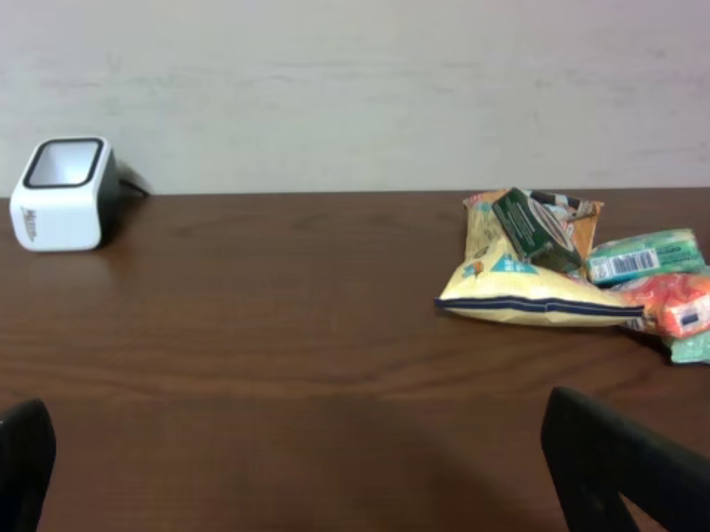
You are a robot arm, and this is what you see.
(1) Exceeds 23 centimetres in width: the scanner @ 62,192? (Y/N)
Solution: N.
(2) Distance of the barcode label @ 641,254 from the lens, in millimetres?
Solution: ~403 millimetres.
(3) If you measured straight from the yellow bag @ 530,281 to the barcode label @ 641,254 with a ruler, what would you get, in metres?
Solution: ~0.126 metres.
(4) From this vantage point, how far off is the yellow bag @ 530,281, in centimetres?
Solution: ~36.0 centimetres.
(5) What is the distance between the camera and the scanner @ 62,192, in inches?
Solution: ~18.9 inches.
